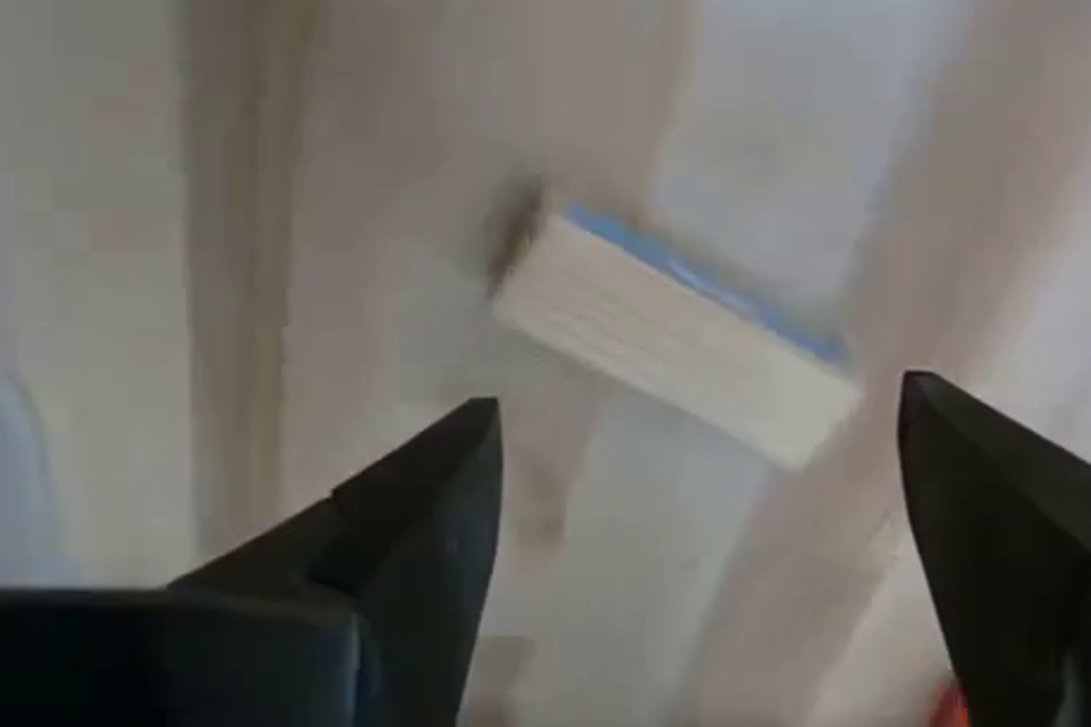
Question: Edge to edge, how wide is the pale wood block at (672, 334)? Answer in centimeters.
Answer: About 2.8 cm.

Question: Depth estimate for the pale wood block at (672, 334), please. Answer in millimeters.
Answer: About 157 mm from the camera.

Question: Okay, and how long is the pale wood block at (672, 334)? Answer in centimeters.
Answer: Approximately 8.1 cm.

